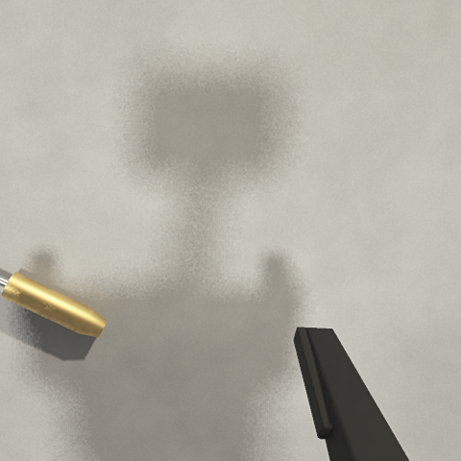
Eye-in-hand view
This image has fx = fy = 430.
Is the plug sitting left or right of the fingertips? left
Report the distance the plug lies ahead of the fingertips along the gripper's heading. 0.038 m
Is the gripper's aim off the spot at (260, 321) by no more than 0.038 m? no
Is the gripper currently to the right of the spot at (444, 229), so that it must move left? no
How far would my fingertips travel in a straight line to get to the spot at (454, 265)? 0.145 m
